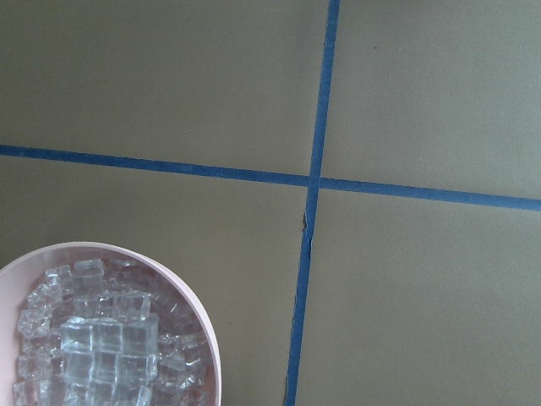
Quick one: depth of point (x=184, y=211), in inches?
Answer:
Approximately 14.8 in.
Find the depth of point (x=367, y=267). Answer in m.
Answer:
Approximately 0.361 m.
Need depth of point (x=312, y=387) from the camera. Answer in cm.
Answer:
Approximately 35.9 cm.
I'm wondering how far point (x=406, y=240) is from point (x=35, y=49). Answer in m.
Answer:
Approximately 0.412 m.
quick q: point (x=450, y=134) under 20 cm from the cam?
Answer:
No.
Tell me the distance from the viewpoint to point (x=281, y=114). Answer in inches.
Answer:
Approximately 14.7 in.
